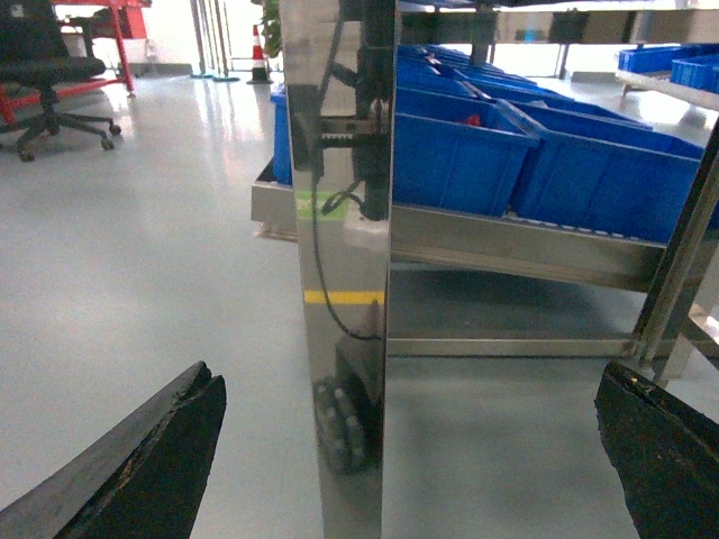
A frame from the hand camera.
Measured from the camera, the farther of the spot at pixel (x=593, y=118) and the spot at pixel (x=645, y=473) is the spot at pixel (x=593, y=118).
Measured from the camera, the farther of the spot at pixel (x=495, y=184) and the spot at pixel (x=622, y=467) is the spot at pixel (x=495, y=184).
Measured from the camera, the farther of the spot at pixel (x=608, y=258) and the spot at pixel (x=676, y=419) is the spot at pixel (x=608, y=258).
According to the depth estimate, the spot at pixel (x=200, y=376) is 9 cm from the camera.
